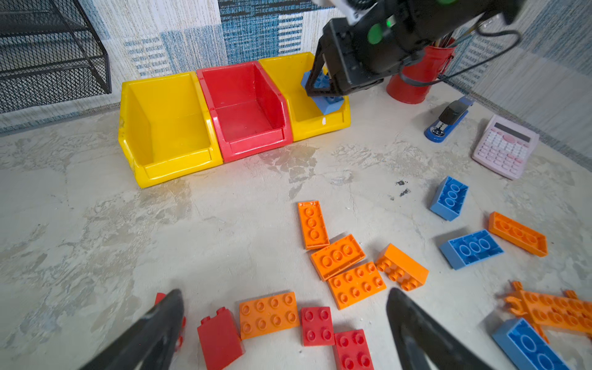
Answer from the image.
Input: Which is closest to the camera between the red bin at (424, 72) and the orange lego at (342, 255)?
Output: the orange lego
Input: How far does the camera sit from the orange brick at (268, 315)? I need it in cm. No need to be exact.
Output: about 23 centimeters
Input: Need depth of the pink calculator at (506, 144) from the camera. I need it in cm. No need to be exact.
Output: about 40 centimeters
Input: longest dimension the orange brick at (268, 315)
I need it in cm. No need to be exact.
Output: about 6 centimeters
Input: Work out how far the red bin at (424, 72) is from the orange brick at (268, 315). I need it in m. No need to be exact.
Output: about 0.51 meters
